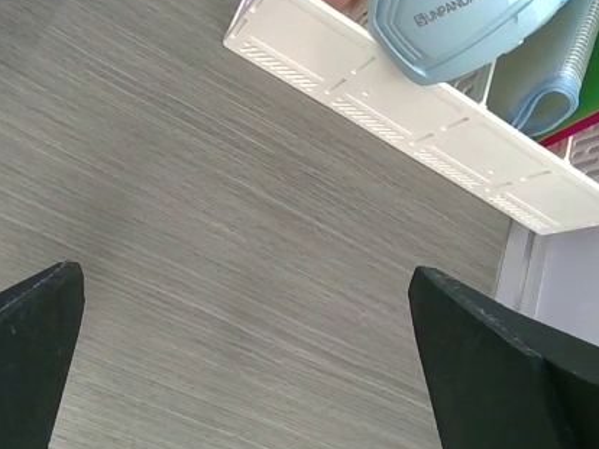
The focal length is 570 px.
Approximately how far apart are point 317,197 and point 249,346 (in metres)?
0.12

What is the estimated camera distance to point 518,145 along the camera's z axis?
1.325 feet

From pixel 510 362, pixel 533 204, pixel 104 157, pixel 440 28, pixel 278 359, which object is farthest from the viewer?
pixel 533 204

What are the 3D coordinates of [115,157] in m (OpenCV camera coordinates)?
(-0.118, -0.043, 0.353)

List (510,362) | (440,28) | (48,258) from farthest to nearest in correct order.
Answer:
1. (48,258)
2. (440,28)
3. (510,362)

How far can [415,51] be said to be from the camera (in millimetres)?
322

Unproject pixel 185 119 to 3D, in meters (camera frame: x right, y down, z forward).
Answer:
(-0.078, -0.071, 0.379)

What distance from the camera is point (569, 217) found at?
1.569 feet

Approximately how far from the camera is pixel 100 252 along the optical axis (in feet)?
1.11

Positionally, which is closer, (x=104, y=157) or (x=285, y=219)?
(x=104, y=157)

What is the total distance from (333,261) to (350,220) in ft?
0.11

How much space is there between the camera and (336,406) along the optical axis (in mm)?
398

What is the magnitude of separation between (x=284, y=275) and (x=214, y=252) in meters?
0.05

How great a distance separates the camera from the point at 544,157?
1.335 feet

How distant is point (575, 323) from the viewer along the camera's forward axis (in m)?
0.51

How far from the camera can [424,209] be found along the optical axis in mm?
463

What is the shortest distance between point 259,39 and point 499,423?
1.088 feet

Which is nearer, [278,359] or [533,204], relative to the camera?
[278,359]

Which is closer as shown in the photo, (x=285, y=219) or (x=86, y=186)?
(x=86, y=186)

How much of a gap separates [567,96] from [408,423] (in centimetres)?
24.7

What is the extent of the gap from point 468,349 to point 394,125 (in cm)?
33.5

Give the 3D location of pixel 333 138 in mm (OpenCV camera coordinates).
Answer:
(25, -66, 433)

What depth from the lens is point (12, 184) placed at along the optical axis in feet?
1.05
